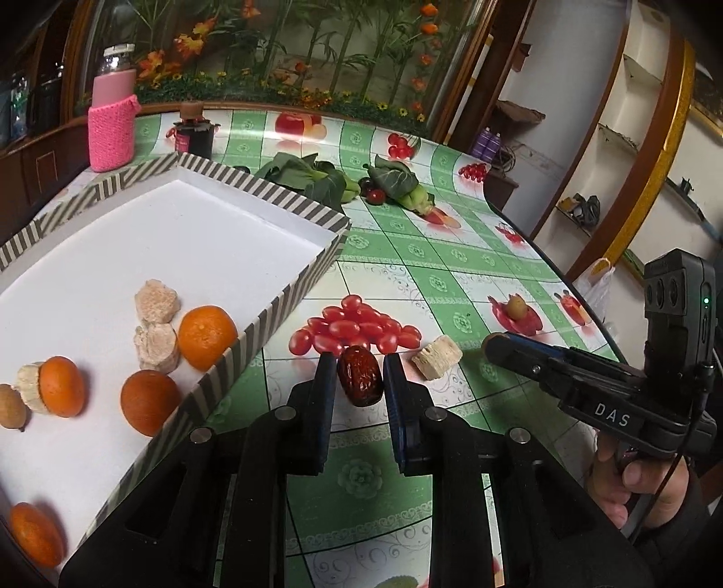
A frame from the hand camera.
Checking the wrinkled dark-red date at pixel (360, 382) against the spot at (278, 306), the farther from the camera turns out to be the spot at (278, 306).
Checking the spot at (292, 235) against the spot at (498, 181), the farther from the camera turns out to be the spot at (498, 181).
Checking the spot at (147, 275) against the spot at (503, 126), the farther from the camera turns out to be the spot at (503, 126).
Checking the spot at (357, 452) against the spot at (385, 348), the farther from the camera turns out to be the spot at (385, 348).
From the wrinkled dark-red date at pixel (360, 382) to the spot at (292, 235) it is 16.3 cm.
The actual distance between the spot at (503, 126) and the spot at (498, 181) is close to 38.0 cm.
